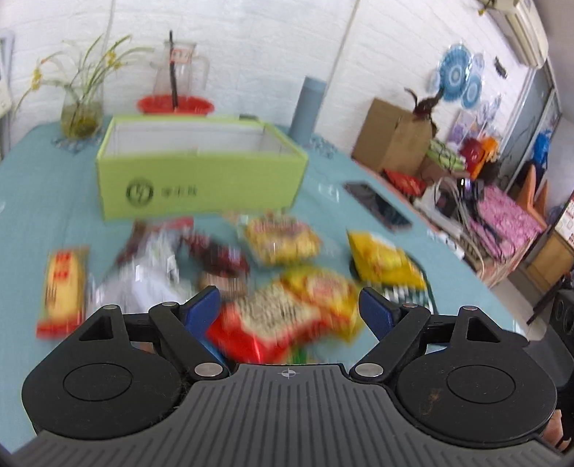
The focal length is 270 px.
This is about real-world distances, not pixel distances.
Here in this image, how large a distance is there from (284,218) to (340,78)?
672mm

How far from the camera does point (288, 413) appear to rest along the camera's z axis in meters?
0.047

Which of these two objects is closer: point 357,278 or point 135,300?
point 135,300

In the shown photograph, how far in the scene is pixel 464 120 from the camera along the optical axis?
1.213 m

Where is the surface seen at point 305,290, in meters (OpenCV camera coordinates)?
(0.017, 0.056, 0.261)

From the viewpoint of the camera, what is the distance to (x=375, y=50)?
753 millimetres

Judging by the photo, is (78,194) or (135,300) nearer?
(135,300)

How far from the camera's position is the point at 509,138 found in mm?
1602

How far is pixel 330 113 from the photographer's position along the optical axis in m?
0.867

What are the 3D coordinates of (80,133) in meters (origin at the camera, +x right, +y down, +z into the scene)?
(-0.437, -0.207, 0.423)

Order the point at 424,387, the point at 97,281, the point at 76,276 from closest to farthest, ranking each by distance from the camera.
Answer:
the point at 424,387 → the point at 76,276 → the point at 97,281

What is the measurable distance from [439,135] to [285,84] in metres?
0.937

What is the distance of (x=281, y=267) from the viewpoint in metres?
0.326

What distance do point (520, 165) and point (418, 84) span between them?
7.475 feet

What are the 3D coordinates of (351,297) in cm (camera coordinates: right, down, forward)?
(6.2, 6.1, 25.0)

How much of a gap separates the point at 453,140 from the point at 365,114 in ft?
2.478

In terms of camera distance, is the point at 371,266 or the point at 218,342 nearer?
the point at 218,342

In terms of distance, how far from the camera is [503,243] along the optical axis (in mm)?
883

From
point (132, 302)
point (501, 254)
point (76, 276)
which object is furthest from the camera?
point (501, 254)

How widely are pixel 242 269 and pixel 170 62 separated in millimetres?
517

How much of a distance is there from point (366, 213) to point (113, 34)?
28.55 inches

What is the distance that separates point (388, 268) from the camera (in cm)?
33.1

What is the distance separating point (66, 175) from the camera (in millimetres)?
340
